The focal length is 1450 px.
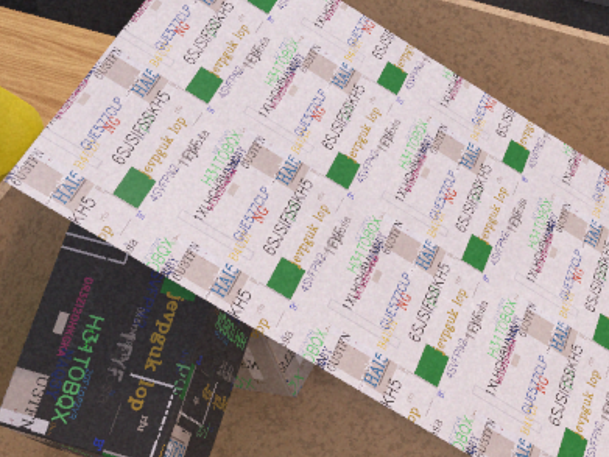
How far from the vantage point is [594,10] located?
2.369m

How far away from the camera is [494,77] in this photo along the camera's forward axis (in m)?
0.843

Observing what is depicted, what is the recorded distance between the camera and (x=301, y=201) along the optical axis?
2.148ft

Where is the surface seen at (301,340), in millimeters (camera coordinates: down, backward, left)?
(47, -610, 1)

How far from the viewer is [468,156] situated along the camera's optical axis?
0.716 metres

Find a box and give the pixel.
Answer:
(125, 365)

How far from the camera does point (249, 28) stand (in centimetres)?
70.5

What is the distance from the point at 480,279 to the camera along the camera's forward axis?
67.1 centimetres

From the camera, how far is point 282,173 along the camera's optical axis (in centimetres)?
66.0

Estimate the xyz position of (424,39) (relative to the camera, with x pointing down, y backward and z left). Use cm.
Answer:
(-11.0, -84.8, -7.0)

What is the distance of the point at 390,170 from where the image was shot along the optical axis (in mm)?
688
